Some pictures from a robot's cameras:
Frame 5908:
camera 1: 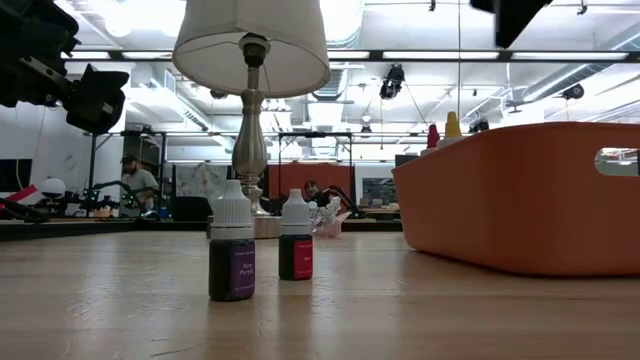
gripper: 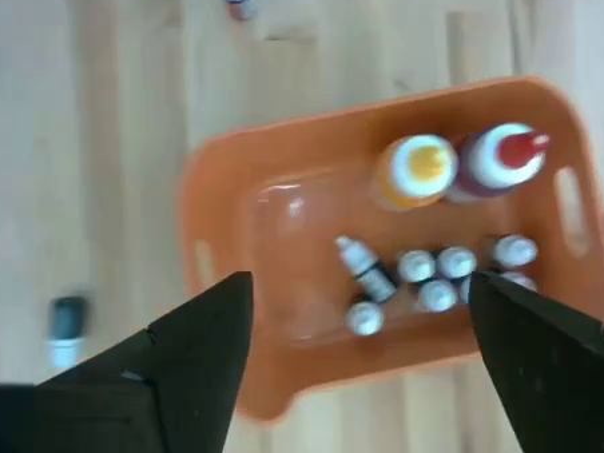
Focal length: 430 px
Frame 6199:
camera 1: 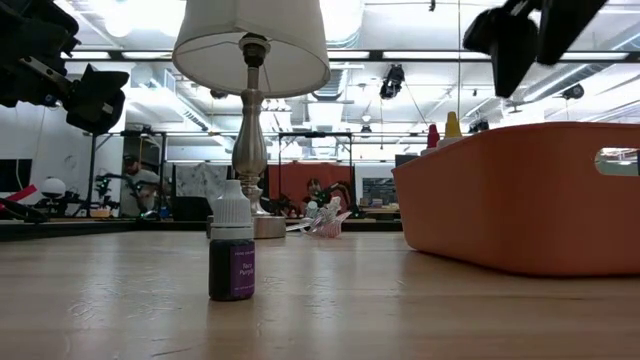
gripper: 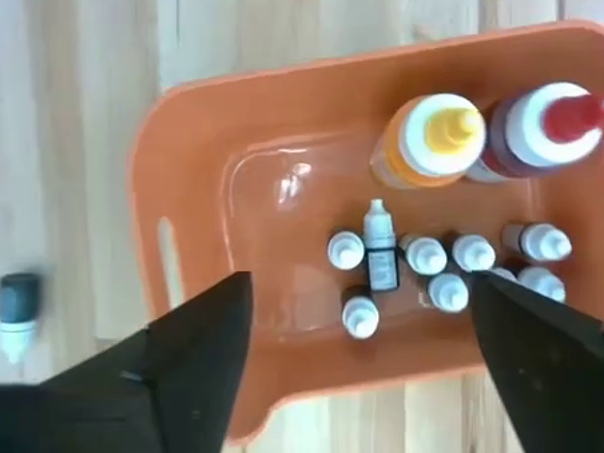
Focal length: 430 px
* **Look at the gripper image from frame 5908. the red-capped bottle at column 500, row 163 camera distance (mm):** 185
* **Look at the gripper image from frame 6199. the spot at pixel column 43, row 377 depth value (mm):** 263
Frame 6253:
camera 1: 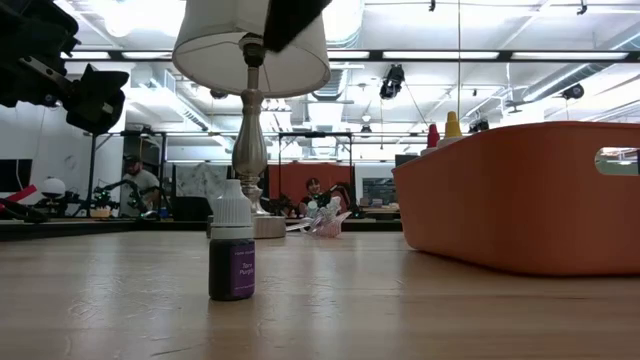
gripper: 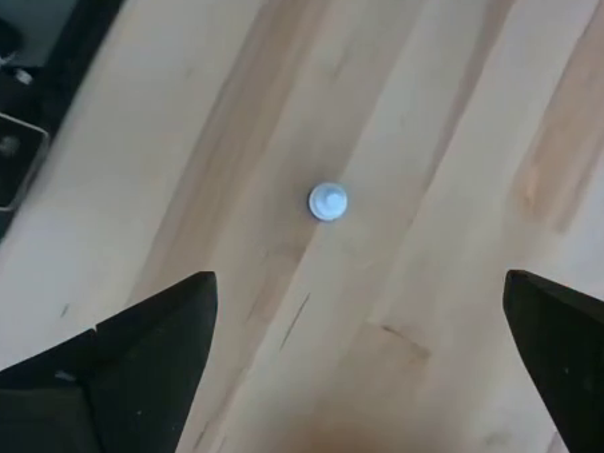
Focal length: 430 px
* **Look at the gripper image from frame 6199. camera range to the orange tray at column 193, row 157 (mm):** 209
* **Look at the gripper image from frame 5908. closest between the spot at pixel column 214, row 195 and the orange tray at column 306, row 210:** spot at pixel column 214, row 195
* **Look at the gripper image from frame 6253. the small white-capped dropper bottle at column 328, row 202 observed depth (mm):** 192
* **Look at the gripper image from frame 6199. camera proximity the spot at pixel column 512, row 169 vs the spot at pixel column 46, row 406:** spot at pixel column 46, row 406
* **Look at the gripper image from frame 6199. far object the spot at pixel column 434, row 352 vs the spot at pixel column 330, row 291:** spot at pixel column 330, row 291
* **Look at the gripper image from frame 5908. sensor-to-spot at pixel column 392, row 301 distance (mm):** 281
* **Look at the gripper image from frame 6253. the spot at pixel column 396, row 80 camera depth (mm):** 235
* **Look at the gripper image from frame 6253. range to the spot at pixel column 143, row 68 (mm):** 230
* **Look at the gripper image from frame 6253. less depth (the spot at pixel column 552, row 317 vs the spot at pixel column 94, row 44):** spot at pixel column 552, row 317
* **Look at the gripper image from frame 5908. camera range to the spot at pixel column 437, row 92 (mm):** 206
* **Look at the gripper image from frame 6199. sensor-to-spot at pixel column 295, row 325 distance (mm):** 248
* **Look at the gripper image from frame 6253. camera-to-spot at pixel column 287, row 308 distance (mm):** 235
